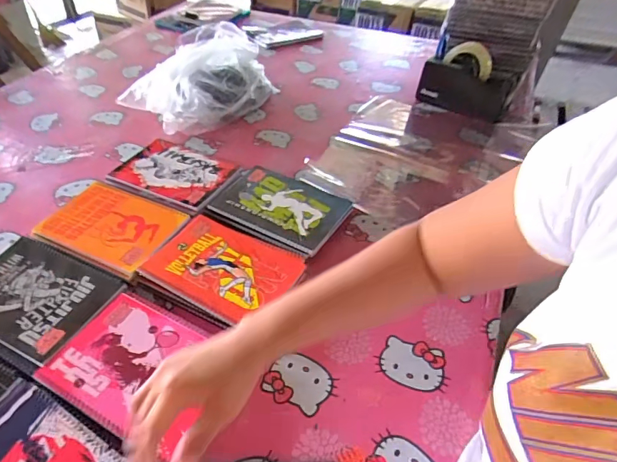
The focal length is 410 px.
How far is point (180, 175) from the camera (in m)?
0.741
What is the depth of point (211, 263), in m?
0.587
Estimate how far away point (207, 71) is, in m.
0.872
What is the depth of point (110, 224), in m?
0.647
